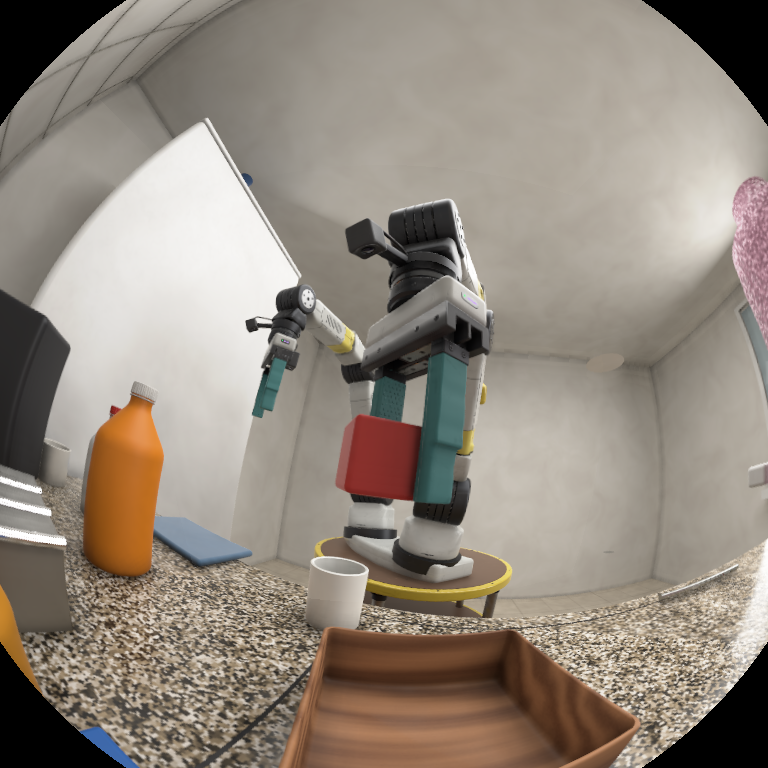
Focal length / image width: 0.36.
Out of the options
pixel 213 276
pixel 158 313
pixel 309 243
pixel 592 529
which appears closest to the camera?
pixel 158 313

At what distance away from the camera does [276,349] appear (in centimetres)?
50.3

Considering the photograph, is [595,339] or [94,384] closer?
[94,384]

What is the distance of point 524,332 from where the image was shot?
256.5cm

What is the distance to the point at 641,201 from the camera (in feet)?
3.00

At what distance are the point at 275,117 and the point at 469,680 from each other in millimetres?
2030

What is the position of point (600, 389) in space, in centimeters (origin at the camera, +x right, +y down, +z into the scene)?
(255.1, 6.5, 259.6)

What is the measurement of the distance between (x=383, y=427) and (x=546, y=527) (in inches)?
117.22

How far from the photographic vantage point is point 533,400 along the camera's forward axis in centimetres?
273.5

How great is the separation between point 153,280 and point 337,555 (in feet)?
3.14

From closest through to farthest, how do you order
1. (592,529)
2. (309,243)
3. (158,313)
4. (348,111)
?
1. (158,313)
2. (348,111)
3. (309,243)
4. (592,529)

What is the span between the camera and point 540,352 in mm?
2846

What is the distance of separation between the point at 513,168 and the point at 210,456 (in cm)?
203.2

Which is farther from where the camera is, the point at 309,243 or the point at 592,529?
the point at 592,529

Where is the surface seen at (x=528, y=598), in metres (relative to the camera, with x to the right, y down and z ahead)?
(1.459, 2.165, 1.957)

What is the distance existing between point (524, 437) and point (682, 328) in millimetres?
2254

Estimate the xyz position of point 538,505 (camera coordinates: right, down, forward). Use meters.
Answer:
(1.554, 1.222, 2.324)

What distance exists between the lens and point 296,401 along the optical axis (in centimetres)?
305.7

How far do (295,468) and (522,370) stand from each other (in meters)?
2.80

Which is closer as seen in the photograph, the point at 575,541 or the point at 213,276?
the point at 213,276

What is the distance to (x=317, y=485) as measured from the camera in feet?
9.30

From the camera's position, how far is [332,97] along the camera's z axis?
2.786 ft

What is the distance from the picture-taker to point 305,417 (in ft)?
10.38
